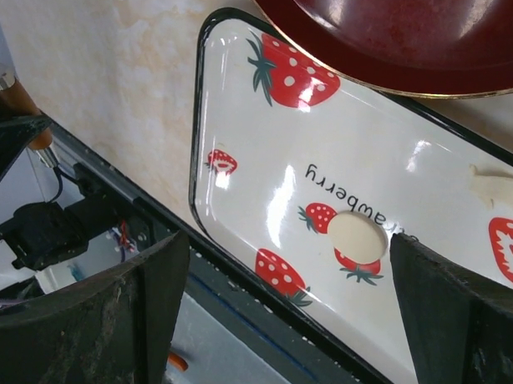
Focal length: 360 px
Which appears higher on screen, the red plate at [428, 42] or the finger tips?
the red plate at [428, 42]
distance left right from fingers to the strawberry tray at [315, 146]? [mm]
right by 17 millimeters
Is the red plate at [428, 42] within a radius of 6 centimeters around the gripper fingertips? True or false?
false
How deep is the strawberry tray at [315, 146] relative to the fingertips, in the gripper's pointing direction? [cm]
13.6 centimeters
